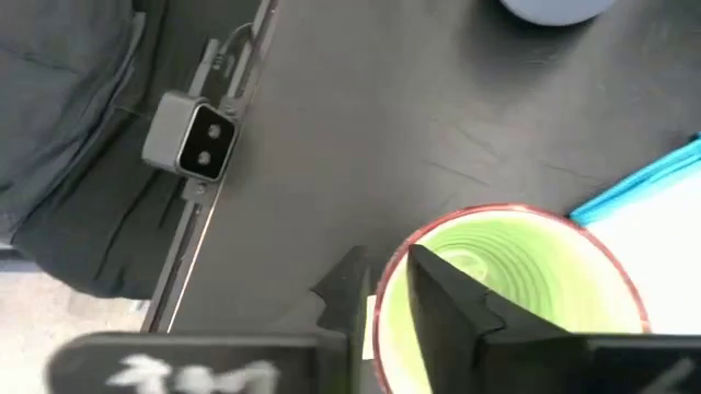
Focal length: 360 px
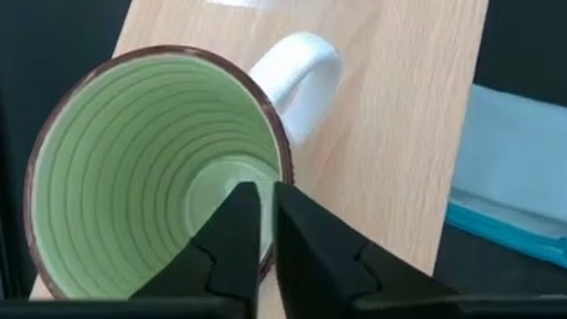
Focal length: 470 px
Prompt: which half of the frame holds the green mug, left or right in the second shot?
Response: Left

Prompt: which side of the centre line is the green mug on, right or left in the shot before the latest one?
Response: Right

